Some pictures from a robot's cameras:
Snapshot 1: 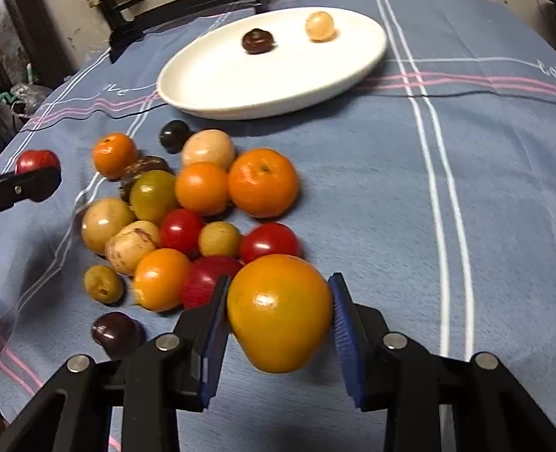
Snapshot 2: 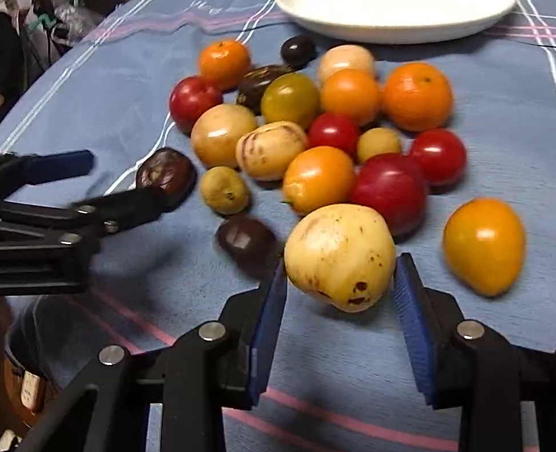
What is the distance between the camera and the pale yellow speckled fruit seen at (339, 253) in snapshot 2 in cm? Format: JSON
{"estimate_cm": 10.4}
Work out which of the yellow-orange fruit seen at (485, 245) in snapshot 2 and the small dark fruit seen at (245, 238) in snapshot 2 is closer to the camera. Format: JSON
{"estimate": "yellow-orange fruit"}
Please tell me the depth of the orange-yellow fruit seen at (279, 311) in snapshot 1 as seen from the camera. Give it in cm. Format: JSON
{"estimate_cm": 9.7}
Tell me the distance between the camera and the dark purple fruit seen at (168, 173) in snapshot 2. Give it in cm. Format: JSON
{"estimate_cm": 21.5}
